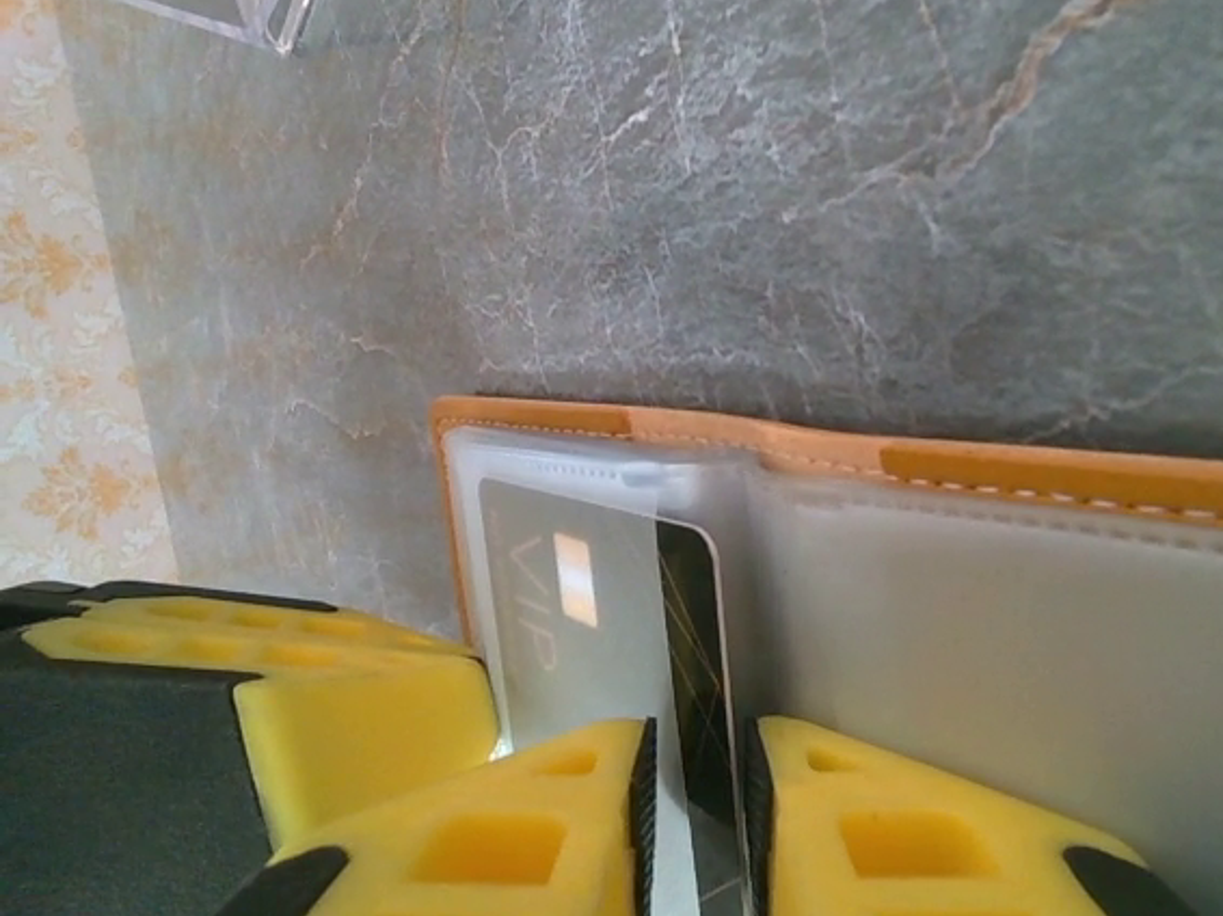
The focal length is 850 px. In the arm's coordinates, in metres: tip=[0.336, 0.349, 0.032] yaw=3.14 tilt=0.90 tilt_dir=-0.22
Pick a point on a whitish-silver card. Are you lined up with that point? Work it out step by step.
Whitish-silver card: pixel (573, 597)
Spot straight below the gripper: (703, 755)
Error right in the picture ~ -0.024 m
Error up in the picture ~ 0.010 m
Picture right, in the arm's axes = (cos(yaw), sin(yaw)) = (cos(3.14), sin(3.14)) = (-1.000, 0.002)
Picture up, in the arm's axes = (-sin(yaw), cos(yaw)) = (-0.002, -1.000)
Move = error right * picture right + error up * picture up = -0.024 * (-1.000, 0.002) + 0.010 * (-0.002, -1.000) = (0.024, -0.010) m
Goal = tip + move = (0.336, 0.349) + (0.024, -0.010) = (0.360, 0.339) m
Distance to move = sqrt(0.024**2 + (-0.010)**2) = 0.026 m
Lined up (within 0.02 m)? 0.026 >= 0.02, so no
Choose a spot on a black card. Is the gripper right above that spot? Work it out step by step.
Black card: pixel (696, 640)
Spot straight below the gripper: (703, 755)
Error right in the picture ~ 0.000 m
Error up in the picture ~ 0.014 m
Picture right, in the arm's axes = (cos(yaw), sin(yaw)) = (cos(3.14), sin(3.14)) = (-1.000, 0.002)
Picture up, in the arm's axes = (-sin(yaw), cos(yaw)) = (-0.002, -1.000)
Move = error right * picture right + error up * picture up = 0.000 * (-1.000, 0.002) + 0.014 * (-0.002, -1.000) = (0.000, -0.014) m
Goal = tip + move = (0.336, 0.349) + (0.000, -0.014) = (0.336, 0.335) m
Distance to move = sqrt(0.000**2 + (-0.014)**2) = 0.014 m
Lined up (within 0.02 m)? 0.014 < 0.02, so yes
